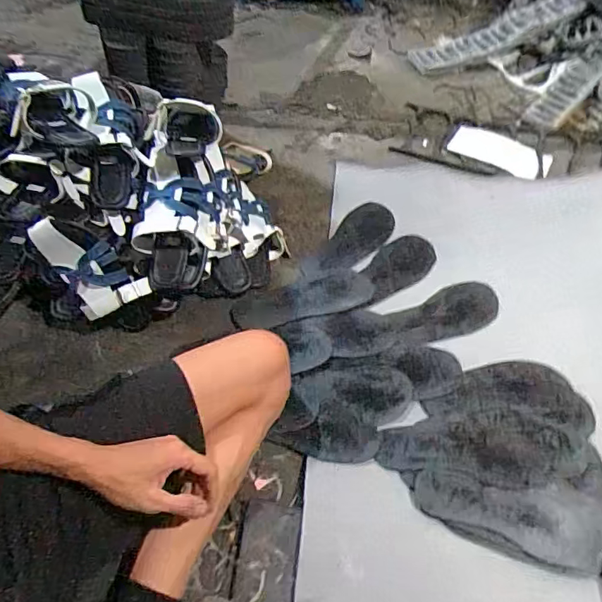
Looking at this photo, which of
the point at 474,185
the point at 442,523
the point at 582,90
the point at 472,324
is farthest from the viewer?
the point at 582,90

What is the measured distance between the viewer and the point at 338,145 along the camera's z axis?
1191 millimetres

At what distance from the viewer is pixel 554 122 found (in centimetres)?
128.7

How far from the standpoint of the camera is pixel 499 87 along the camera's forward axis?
1430 millimetres

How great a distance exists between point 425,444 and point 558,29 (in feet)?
4.55

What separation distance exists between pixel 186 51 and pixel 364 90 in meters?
0.55

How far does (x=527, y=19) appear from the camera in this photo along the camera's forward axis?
4.895 feet

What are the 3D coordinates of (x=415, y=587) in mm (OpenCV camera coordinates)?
(140, 351, 608)

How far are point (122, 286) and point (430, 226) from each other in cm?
62.2

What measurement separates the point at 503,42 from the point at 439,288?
98.5cm

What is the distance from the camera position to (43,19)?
1.44 meters

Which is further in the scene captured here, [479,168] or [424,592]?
[479,168]

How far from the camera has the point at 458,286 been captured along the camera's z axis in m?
0.94

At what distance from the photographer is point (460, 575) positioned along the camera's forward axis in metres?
0.63

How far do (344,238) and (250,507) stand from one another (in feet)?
1.79

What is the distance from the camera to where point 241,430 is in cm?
66.5

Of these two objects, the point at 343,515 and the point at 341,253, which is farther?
the point at 341,253

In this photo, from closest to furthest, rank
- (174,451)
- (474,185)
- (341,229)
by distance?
(174,451) < (341,229) < (474,185)

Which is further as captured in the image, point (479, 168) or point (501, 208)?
point (479, 168)

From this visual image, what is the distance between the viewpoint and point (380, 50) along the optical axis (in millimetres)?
1484

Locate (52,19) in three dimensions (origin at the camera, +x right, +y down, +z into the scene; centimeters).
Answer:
(-71.1, -80.3, 141.9)

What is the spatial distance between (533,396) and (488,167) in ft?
1.99

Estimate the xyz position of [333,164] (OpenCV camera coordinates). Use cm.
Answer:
(7.6, -32.0, 116.0)
